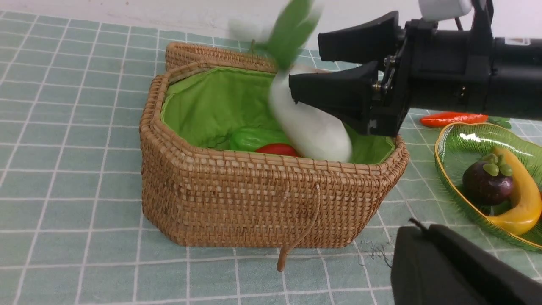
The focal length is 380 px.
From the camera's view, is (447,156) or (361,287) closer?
(361,287)

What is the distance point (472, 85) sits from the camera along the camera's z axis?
0.257 meters

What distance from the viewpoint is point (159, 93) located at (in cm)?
37.1

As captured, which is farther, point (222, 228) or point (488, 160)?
point (488, 160)

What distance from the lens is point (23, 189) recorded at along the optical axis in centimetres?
41.0

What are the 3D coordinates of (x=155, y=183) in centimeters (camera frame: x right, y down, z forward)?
(-11.3, 2.5, 36.5)

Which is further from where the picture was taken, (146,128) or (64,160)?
(64,160)

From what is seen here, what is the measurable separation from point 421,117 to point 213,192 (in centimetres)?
50.2

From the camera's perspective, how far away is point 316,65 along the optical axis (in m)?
0.782

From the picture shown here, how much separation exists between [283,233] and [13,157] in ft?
1.042

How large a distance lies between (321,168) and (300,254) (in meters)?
0.131

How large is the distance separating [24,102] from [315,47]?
0.538 meters

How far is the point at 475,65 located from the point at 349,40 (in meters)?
0.113

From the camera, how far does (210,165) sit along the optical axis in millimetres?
328

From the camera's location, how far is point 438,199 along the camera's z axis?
0.564m

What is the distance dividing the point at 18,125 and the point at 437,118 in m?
0.631

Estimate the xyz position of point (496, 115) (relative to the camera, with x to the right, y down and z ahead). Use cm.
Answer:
(15.3, -2.9, 26.4)

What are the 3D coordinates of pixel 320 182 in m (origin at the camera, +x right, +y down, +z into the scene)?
(0.043, 0.024, 0.355)

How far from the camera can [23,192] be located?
0.408m

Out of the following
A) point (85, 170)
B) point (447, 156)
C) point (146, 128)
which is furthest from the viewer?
point (447, 156)

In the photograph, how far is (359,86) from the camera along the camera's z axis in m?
0.283

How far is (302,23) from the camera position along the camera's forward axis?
368 millimetres

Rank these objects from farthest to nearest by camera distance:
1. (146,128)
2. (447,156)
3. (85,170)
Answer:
(447,156)
(85,170)
(146,128)
